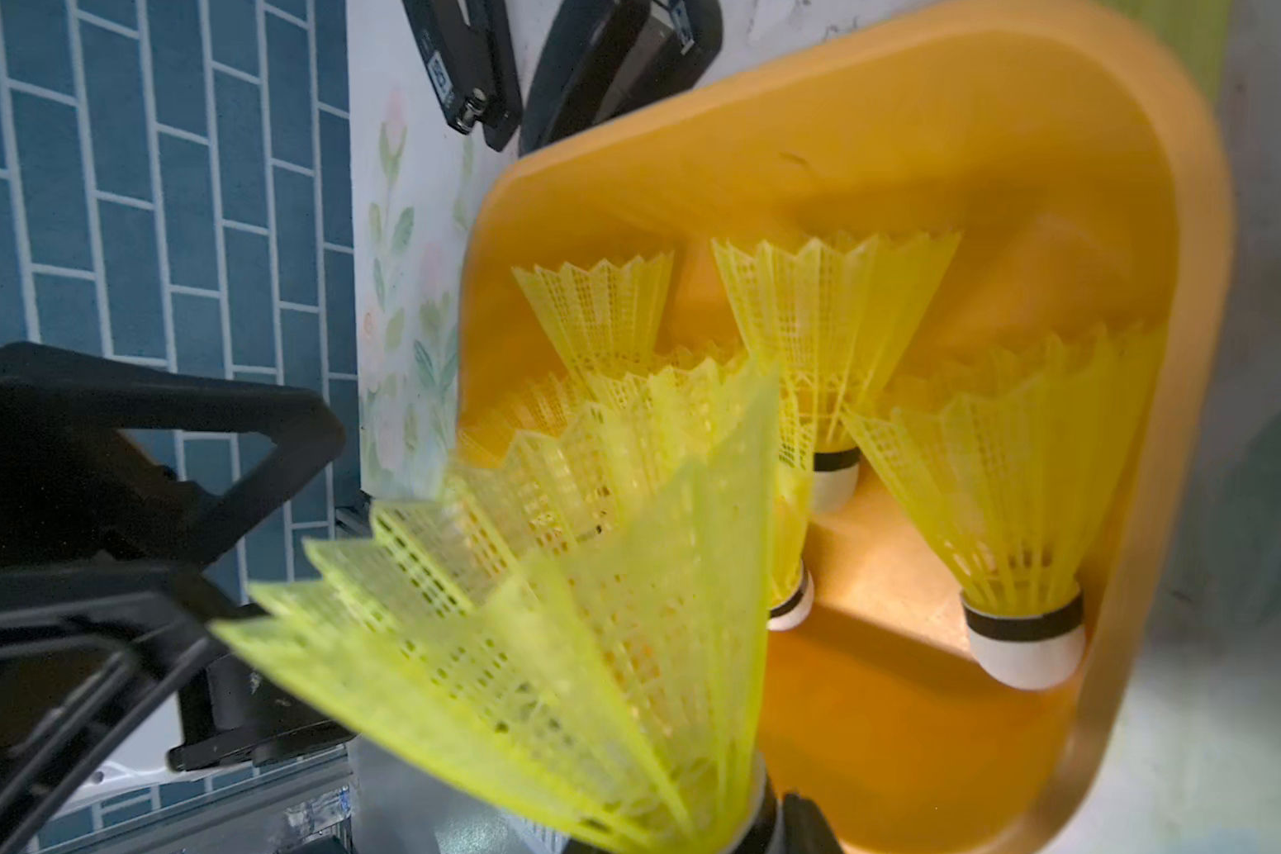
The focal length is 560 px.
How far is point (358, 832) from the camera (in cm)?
66.1
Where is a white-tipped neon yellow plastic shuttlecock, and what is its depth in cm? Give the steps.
Location: (600, 307)
Endpoints: (593, 266), (604, 373)
Apparent size = sqrt((604 - 593)**2 + (373 - 266)**2) = 108 px
Actual size ~ 3.9 cm
Depth = focal length * actual size / apparent size = 560 * 3.9 / 108 = 20.2 cm
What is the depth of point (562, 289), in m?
0.211
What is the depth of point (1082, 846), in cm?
15.1
